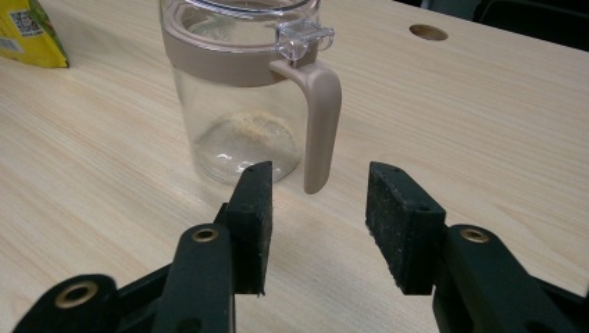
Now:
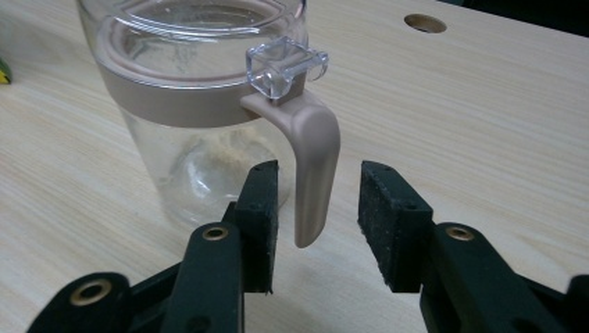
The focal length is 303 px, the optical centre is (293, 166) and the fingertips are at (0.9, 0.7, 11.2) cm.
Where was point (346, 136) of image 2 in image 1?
[350, 120]
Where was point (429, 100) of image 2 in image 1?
[426, 96]
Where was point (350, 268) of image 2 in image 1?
[353, 222]
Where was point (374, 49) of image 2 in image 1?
[380, 52]
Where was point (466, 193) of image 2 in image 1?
[453, 170]
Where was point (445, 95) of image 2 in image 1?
[441, 92]
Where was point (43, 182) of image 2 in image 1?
[98, 143]
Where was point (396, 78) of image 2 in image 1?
[398, 76]
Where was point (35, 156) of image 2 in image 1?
[90, 123]
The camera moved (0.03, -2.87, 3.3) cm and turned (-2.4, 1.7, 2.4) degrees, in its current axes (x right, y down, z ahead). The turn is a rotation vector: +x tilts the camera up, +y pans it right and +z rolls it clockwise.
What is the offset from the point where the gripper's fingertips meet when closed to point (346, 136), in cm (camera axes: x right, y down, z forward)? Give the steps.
Match in image 1: (350, 120)
Lens distortion: small
Corrected for the turn = (350, 120) rotated by (2.4, -1.7, -2.4) degrees = (339, 105)
Disparity in y = 105 - 136 = -31 px
Pixels from centre = 105 - 166 = -61 px
Depth = (focal length * move down - pixels from centre * move ahead) / disparity = (303 * (-2.87) - (-61) * 3.3) / (-31) = (-869.61 - (-201.3)) / (-31) = -668.31 / (-31) = 21.6 cm
Right of the camera = (x - centre x) * depth / focal length = (346 - 293) * 21.6 / 303 = 3.8 cm
Down from the camera = (y - centre y) * depth / focal length = (136 - 166) * 21.6 / 303 = -2.1 cm
Offset = (right, down, depth) - fingertips = (3.8, -2.1, 21.6) - (0.9, 0.7, 11.2) = (2.9, -2.8, 10.4) cm
Between the fingers? no
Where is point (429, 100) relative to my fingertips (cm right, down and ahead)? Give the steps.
Match in image 1: (426, 96)
Lens distortion: small
Corrected for the turn = (426, 96) rotated by (2.4, -1.7, -2.4) degrees = (414, 78)
Disparity in y = 78 - 100 = -22 px
Pixels from centre = 78 - 166 = -88 px
Depth = (focal length * move down - pixels from centre * move ahead) / disparity = (303 * (-2.87) - (-88) * 3.3) / (-22) = (-869.61 - (-290.4)) / (-22) = -579.21 / (-22) = 26.3 cm
Right of the camera = (x - centre x) * depth / focal length = (429 - 293) * 26.3 / 303 = 11.8 cm
Down from the camera = (y - centre y) * depth / focal length = (100 - 166) * 26.3 / 303 = -5.7 cm
Offset = (right, down, depth) - fingertips = (11.8, -5.7, 26.3) - (0.9, 0.7, 11.2) = (10.9, -6.4, 15.1) cm
Between the fingers? no
